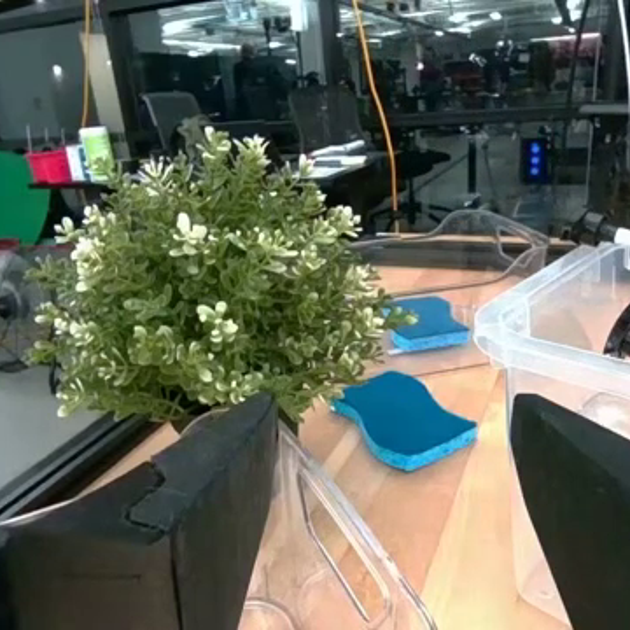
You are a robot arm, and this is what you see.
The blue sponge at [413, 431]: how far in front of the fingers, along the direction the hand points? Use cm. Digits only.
25.9
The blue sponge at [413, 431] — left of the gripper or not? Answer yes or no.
No
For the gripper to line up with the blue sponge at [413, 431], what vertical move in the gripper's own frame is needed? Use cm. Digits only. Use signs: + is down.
+15.8
